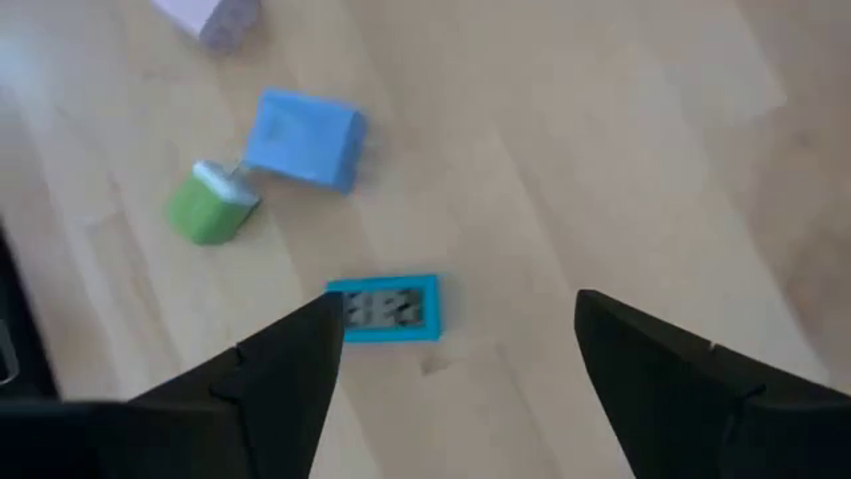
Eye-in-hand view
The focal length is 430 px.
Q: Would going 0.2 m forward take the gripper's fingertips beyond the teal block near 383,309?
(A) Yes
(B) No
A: (A) Yes
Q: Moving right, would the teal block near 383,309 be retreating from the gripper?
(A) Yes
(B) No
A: (B) No
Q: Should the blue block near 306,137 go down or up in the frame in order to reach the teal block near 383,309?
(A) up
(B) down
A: (B) down
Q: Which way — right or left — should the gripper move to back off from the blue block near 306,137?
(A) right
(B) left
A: (A) right
